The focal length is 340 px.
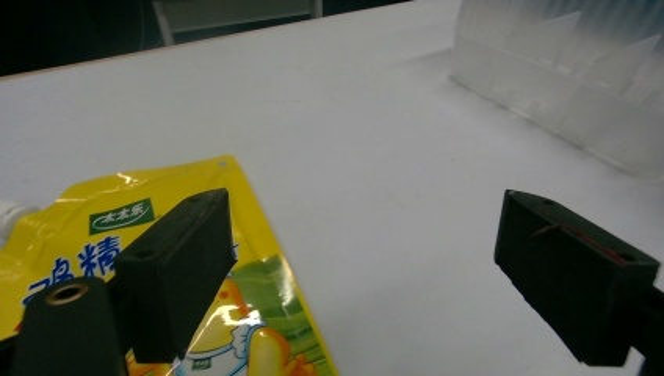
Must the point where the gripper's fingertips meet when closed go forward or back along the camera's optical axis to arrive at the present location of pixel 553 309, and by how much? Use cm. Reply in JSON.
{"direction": "back", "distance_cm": 3.7}

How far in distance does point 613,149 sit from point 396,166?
17.3 cm

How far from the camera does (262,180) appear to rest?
0.25 metres

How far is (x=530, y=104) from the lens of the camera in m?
0.31

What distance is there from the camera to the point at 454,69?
0.36 meters

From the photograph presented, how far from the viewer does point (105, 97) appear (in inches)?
12.71

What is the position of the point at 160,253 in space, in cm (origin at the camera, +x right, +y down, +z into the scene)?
(-3.3, 1.3, 6.6)

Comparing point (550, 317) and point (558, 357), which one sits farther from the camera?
point (558, 357)

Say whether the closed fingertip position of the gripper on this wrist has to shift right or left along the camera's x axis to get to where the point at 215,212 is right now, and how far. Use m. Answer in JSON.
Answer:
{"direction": "left", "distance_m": 0.039}

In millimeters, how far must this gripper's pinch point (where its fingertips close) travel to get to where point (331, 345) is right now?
89

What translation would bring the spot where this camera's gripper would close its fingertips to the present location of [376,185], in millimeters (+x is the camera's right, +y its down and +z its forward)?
(23, -9, 135)

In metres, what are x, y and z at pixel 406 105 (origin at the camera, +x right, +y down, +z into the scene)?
(0.072, -0.080, 0.328)

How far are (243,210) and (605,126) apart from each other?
28.1 cm

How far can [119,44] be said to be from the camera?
4.761 ft

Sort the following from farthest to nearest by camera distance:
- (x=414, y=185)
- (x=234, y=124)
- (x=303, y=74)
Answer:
(x=303, y=74) > (x=234, y=124) > (x=414, y=185)

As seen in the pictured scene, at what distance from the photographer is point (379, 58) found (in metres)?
0.40

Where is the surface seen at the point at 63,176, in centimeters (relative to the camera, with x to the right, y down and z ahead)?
(-19.6, -0.9, 24.6)

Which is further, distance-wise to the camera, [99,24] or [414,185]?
[99,24]

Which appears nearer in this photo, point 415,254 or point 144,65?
point 415,254

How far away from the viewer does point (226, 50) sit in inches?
15.87

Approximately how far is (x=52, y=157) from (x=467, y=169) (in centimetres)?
32.2

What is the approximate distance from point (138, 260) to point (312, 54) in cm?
38.2

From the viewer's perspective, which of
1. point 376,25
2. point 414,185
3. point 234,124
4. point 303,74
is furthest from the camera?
point 376,25

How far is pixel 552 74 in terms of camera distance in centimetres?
28.0

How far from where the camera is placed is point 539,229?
8.0 centimetres

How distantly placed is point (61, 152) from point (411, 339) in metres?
0.29

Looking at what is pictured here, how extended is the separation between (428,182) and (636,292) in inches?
7.55
